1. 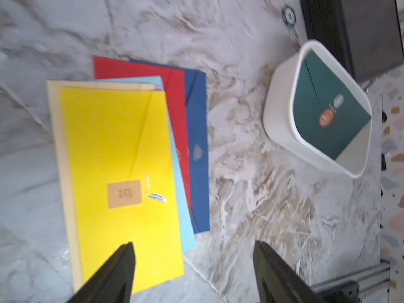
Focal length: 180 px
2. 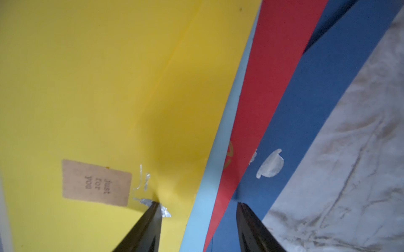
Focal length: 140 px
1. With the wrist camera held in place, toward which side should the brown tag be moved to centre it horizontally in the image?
right
